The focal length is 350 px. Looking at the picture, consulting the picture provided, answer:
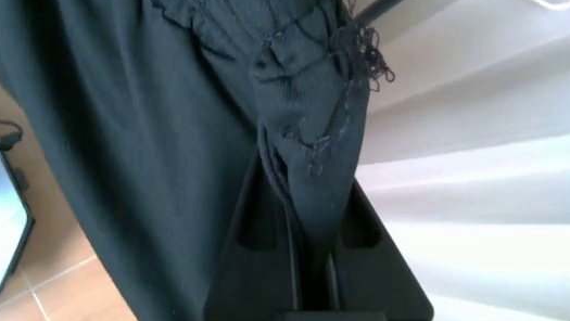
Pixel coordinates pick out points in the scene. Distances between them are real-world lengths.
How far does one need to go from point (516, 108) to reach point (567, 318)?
0.39 metres

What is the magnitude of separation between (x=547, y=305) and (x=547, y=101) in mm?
380

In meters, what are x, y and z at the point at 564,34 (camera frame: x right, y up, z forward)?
(0.384, 0.175, 0.489)

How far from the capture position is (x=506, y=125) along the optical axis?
0.57 m

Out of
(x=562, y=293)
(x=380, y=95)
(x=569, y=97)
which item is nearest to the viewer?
(x=569, y=97)

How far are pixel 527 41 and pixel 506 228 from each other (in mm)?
320

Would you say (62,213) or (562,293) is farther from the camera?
(62,213)

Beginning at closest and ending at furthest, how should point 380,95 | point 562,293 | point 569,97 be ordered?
point 569,97
point 562,293
point 380,95

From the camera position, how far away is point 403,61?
69.9cm

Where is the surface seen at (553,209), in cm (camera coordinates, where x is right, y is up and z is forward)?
(42.5, -7.8, 56.7)

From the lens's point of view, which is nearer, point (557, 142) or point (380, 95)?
point (557, 142)

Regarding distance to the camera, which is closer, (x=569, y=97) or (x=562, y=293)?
(x=569, y=97)

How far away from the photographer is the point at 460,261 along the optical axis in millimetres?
762

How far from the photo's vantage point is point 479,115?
0.60m

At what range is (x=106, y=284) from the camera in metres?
1.02

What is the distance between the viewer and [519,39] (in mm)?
535

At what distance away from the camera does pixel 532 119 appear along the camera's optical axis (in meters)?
0.54

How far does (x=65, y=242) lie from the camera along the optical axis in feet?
3.22

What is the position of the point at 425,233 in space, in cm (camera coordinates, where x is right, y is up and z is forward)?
(31.7, -16.7, 80.7)

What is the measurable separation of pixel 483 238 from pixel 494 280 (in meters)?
0.10

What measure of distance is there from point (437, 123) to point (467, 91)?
79 millimetres

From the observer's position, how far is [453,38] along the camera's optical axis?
0.61 meters

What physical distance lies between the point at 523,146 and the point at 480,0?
0.777ft
